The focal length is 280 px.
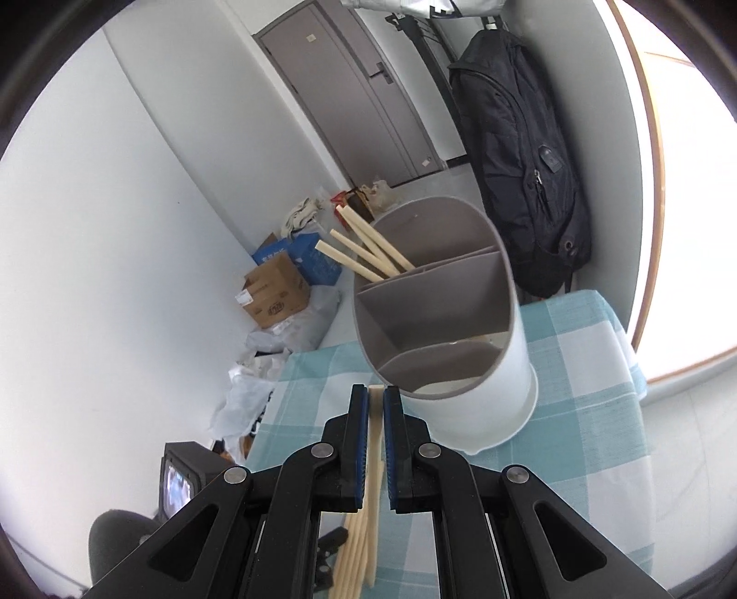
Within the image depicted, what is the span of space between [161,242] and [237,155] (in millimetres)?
798

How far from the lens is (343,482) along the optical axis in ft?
0.22

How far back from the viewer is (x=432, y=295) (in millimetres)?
194

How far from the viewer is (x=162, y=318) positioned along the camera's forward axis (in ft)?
2.85

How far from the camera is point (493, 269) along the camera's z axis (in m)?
0.17

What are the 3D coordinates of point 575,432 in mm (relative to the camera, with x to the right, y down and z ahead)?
(163, 92, 179)

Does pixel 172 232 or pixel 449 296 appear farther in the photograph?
pixel 172 232

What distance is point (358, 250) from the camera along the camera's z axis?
0.21 meters

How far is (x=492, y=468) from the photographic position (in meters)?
0.20

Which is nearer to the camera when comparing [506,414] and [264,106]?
[506,414]

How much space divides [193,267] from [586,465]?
1331 millimetres

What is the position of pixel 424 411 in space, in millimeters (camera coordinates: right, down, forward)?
(31, 61, 180)

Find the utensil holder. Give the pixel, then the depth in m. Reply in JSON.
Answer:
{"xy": [442, 331], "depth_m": 0.215}

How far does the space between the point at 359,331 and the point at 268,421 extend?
0.26 metres

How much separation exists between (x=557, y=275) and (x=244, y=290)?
1126mm

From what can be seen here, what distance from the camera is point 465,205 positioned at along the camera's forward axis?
171mm

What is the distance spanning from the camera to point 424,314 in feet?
0.68

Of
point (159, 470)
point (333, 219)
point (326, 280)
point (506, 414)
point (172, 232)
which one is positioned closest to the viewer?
point (506, 414)
